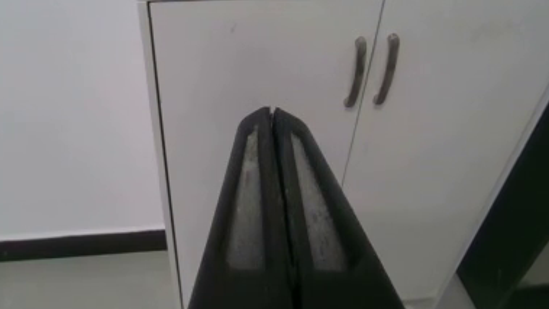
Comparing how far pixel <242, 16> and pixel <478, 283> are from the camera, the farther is pixel <478, 283>.
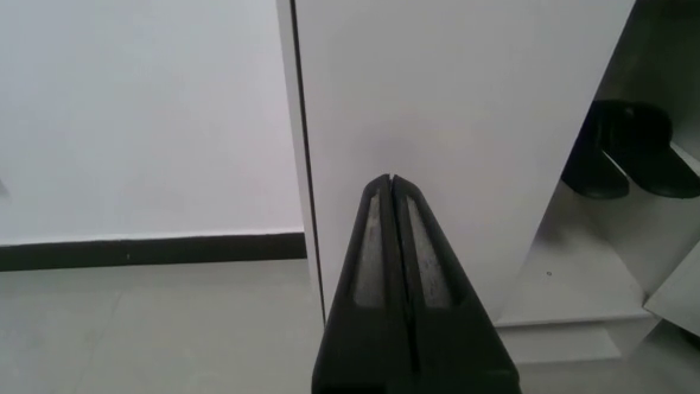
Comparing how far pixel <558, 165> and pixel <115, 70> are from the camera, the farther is pixel <115, 70>.
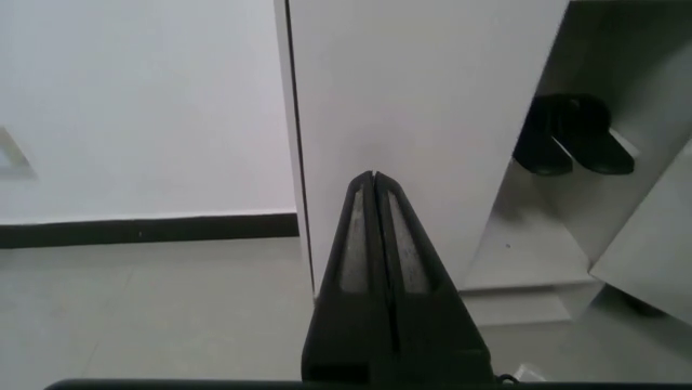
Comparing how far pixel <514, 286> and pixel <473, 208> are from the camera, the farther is pixel <514, 286>.
